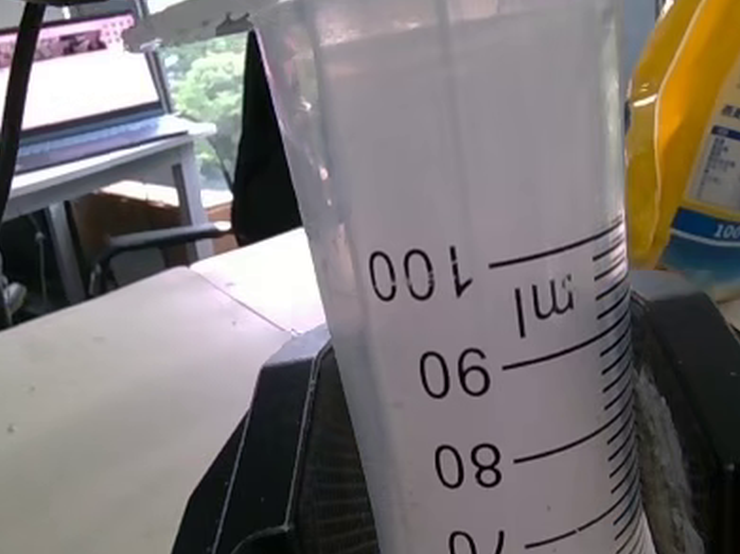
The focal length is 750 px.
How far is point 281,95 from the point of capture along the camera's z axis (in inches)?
2.95

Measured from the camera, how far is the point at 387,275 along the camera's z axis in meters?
0.073

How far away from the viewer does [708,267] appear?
1.302 feet

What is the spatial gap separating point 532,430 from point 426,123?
0.106 feet

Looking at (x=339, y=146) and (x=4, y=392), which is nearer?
(x=339, y=146)

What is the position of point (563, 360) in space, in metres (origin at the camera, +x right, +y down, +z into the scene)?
(0.019, 0.008, 0.073)

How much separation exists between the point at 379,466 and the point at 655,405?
0.029 m

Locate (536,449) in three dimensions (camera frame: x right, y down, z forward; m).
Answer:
(0.017, 0.018, 0.076)

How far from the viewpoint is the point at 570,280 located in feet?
0.234

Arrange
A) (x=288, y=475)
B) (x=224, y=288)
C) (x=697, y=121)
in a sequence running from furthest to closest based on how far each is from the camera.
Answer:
(x=224, y=288), (x=697, y=121), (x=288, y=475)

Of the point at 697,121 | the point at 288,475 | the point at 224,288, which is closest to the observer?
the point at 288,475

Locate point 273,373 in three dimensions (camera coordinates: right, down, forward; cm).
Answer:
(-1.0, 1.1, 8.2)

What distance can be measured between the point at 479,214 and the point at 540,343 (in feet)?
0.047

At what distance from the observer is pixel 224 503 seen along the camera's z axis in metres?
0.066

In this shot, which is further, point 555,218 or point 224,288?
point 224,288

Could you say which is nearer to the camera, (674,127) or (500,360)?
(500,360)

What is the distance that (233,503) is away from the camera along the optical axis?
6.5cm

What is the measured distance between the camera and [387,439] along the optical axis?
0.079m

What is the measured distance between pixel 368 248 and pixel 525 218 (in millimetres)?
15

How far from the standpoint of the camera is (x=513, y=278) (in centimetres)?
7.0

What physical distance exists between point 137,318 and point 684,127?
340 mm

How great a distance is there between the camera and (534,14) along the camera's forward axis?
0.067 m
